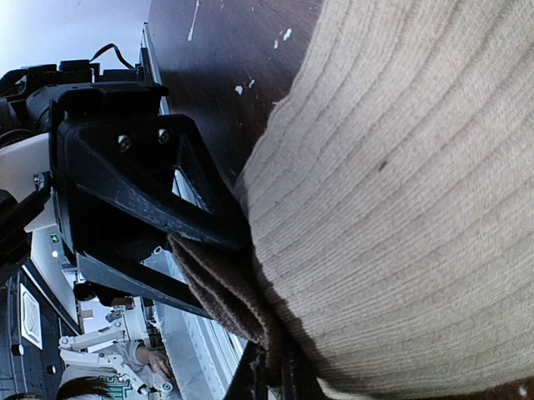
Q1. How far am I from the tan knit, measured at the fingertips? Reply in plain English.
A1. Looks like 7.3 cm.

